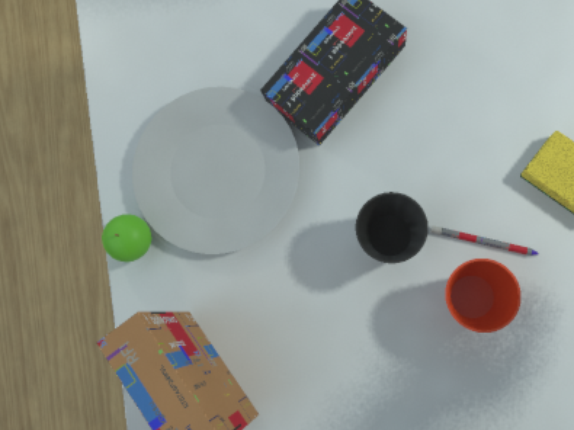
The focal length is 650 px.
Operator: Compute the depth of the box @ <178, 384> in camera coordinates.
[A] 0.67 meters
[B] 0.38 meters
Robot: [A]
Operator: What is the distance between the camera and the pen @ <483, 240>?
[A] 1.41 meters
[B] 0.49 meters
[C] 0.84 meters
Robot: [C]
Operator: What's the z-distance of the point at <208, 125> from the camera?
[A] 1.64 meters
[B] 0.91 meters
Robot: [B]
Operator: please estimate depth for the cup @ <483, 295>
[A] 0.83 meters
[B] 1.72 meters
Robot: [A]
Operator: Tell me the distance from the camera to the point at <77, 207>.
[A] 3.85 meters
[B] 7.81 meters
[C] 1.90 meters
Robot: [C]
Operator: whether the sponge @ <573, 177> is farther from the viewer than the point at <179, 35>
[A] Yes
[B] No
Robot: [B]
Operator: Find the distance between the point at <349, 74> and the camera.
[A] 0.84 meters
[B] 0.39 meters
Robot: [A]
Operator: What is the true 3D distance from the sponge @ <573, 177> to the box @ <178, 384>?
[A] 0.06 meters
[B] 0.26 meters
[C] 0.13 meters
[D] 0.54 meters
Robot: [D]
